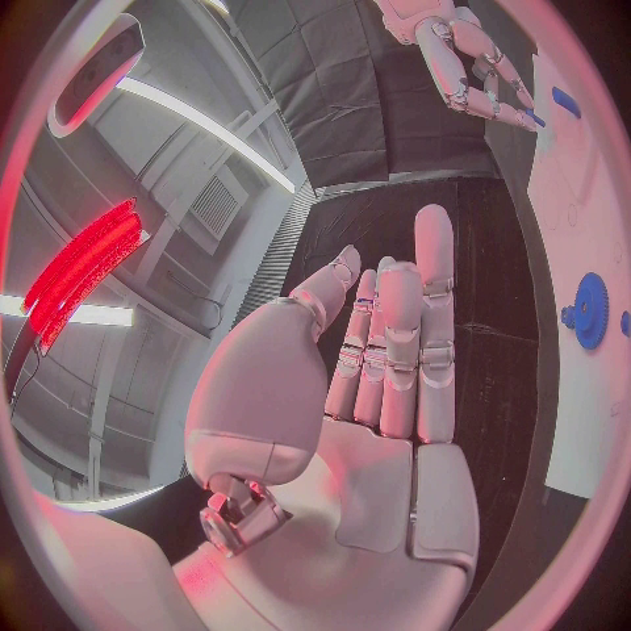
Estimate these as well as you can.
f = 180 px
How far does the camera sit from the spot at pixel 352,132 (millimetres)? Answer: ~869mm
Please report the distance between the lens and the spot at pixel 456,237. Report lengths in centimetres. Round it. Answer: ~73cm
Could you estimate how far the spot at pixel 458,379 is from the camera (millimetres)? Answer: ~581mm
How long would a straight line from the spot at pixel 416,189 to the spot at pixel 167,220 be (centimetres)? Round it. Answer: ~214cm
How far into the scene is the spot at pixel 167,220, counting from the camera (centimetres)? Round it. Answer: ~128cm
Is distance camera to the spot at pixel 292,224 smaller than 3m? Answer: yes
